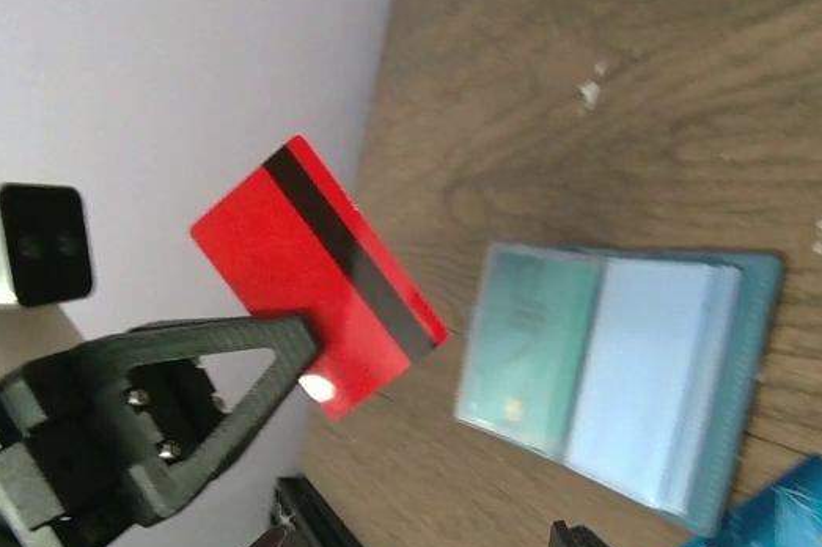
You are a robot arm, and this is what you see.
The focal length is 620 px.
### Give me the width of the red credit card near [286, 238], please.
0.047 m.

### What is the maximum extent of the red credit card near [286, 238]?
0.085 m.

